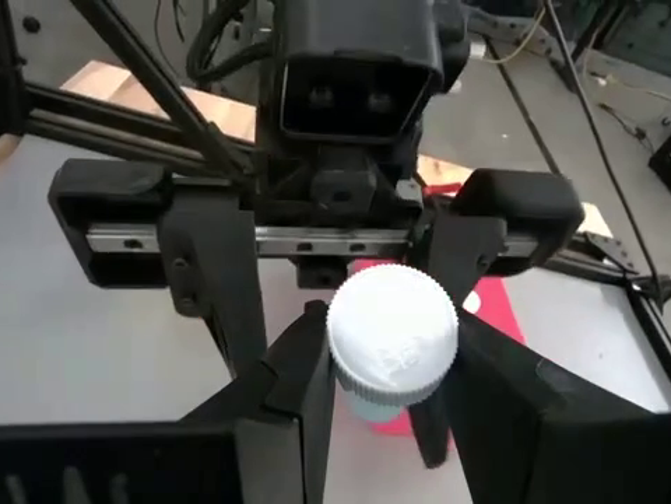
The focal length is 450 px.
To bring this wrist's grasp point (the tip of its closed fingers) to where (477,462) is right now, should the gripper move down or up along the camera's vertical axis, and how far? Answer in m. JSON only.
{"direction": "down", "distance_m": 0.020}

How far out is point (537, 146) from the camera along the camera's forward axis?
269.7 centimetres

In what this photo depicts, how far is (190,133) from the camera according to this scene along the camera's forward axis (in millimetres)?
451

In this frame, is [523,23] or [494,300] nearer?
[494,300]

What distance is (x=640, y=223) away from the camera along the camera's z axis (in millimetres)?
2386

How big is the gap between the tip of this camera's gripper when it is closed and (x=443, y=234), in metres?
0.065

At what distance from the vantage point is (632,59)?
4098 mm

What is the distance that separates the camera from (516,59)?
3.862 metres

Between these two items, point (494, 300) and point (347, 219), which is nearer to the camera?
point (347, 219)

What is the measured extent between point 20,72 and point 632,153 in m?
3.600

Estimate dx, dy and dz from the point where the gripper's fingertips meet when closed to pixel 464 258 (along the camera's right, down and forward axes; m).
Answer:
(0.033, -0.015, 0.057)

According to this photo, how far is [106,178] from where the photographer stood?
5.96 inches

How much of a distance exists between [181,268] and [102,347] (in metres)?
0.224

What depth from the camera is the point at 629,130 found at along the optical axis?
338.4cm

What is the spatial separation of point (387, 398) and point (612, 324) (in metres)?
0.518

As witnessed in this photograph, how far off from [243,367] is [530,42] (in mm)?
4553

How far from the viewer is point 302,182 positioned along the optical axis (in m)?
0.176

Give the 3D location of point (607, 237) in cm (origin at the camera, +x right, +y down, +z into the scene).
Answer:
(36.5, -2.0, 59.6)

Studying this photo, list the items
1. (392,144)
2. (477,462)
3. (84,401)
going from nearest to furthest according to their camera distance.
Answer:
(477,462) < (392,144) < (84,401)

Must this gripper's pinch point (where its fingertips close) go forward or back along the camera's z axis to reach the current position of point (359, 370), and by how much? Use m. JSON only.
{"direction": "back", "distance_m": 0.021}

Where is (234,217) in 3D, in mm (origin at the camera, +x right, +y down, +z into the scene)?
(-33, -11, 152)

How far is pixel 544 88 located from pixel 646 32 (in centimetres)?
139.0

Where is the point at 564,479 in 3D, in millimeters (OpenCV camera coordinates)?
(27, 27, 53)

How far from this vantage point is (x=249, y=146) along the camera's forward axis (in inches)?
20.58

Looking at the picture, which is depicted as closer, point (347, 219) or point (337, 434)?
point (347, 219)

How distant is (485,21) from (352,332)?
4.574 meters

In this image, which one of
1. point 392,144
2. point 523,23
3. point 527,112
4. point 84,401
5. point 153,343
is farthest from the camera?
point 523,23
